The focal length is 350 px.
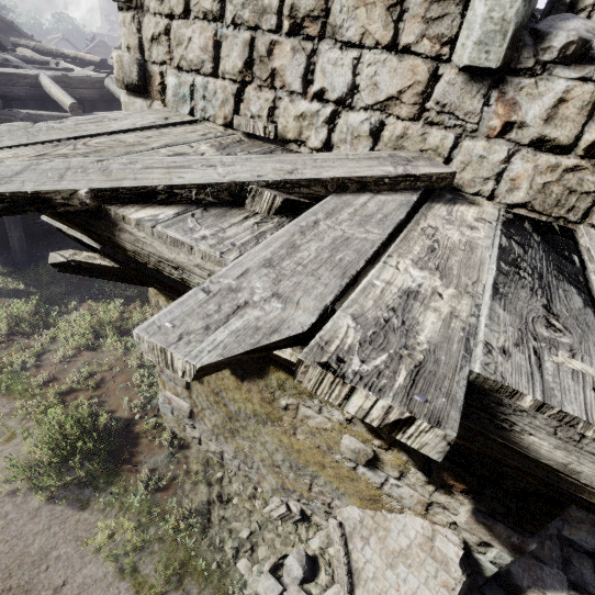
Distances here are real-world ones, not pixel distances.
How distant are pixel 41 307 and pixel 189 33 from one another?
1066cm

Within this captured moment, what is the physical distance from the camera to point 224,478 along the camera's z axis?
689 cm

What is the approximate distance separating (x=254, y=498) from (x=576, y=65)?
729cm

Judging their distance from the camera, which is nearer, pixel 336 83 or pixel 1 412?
pixel 336 83

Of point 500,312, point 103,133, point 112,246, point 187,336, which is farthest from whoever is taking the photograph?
point 103,133

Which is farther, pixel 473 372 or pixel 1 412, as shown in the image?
pixel 1 412

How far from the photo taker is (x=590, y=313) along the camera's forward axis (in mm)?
1640

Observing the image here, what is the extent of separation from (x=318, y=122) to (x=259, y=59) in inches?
30.3

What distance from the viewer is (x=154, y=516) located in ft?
20.2

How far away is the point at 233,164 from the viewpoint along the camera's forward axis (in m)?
2.20

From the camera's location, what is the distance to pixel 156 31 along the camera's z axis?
11.1 ft

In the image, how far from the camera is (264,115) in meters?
3.28

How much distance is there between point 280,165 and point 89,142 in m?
1.56

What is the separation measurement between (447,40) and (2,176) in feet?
9.41

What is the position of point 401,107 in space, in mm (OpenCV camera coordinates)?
(797, -1474, 2718)

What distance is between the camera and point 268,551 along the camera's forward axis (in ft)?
19.5

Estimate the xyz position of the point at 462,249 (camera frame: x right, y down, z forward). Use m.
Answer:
(0.90, -0.26, 1.96)

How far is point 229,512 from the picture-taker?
640 cm

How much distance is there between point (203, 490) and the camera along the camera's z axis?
21.8ft

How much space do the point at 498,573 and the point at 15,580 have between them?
23.3ft

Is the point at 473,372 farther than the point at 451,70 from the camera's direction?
No

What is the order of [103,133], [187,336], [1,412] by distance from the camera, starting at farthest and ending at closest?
[1,412]
[103,133]
[187,336]

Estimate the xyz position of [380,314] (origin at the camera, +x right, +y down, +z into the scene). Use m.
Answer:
(0.31, 0.06, 1.34)
